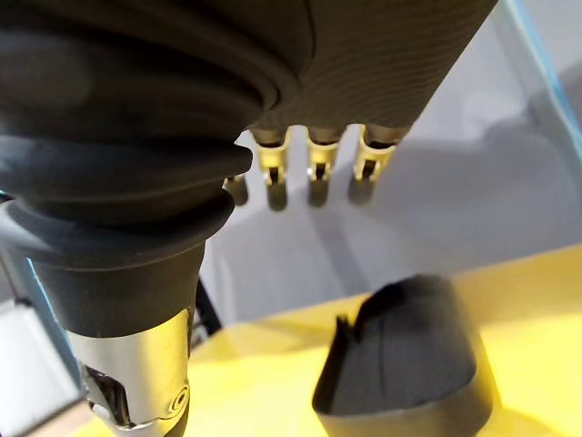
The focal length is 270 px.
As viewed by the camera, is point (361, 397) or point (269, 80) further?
point (361, 397)

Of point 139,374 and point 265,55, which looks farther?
point 139,374

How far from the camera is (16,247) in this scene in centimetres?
5.5

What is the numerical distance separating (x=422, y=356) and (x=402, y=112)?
9.65 inches

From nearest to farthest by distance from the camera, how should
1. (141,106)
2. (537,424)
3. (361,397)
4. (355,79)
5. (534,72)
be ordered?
(141,106)
(355,79)
(537,424)
(361,397)
(534,72)

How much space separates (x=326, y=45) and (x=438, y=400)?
224 mm

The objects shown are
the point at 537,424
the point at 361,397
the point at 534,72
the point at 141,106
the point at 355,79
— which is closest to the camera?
the point at 141,106

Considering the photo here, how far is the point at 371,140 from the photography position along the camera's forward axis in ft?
0.403

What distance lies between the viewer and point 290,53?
2.39 inches

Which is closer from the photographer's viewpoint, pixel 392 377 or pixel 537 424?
pixel 537 424

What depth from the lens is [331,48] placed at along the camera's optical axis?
0.208 feet

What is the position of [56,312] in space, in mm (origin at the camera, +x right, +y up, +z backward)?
(-62, -23, -75)

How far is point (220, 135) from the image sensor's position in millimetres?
62

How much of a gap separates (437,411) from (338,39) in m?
0.223

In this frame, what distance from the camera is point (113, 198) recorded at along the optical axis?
0.051 m

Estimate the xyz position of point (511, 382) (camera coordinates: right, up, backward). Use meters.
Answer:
(0.180, -0.121, -0.215)

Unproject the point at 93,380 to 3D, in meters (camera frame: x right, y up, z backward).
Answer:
(-0.056, -0.044, -0.081)

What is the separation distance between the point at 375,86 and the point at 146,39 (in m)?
0.060

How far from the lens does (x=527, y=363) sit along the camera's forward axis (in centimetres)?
22.3

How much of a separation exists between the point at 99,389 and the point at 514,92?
84.5 centimetres

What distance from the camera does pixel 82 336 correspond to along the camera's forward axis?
0.075m

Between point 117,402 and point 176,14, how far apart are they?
0.102 meters

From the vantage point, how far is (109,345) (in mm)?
77
